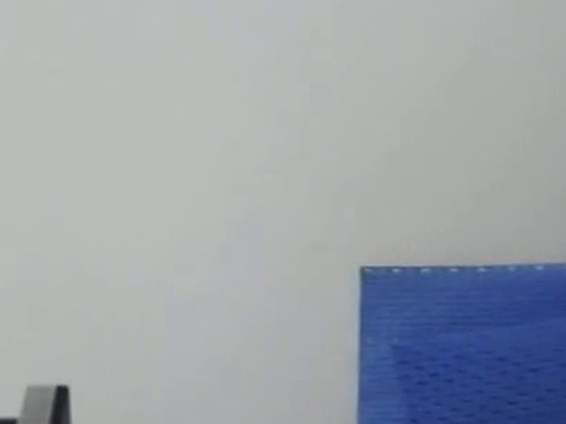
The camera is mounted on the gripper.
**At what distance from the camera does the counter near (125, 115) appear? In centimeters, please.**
I'd say 24.2 cm.

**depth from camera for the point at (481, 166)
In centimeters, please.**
Its depth is about 25.0 cm.

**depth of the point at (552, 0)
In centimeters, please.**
Around 24.4 cm.

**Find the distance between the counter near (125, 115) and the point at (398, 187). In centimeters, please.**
About 7.0 cm, straight-line.

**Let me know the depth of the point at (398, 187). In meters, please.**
Around 0.250 m.

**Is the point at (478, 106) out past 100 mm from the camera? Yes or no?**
Yes.

